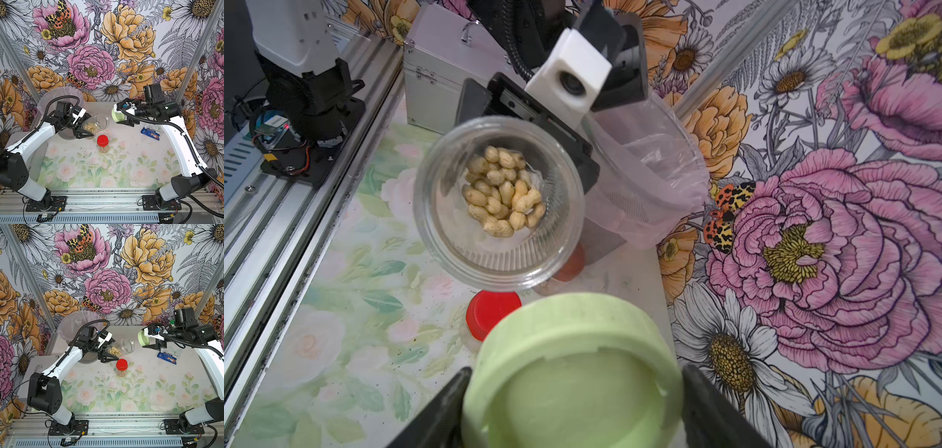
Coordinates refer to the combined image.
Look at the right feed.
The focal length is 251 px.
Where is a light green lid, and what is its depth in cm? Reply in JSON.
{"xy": [574, 349], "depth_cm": 7.3}
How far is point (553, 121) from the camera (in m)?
0.215
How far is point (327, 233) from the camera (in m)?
0.387
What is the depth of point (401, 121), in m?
0.524
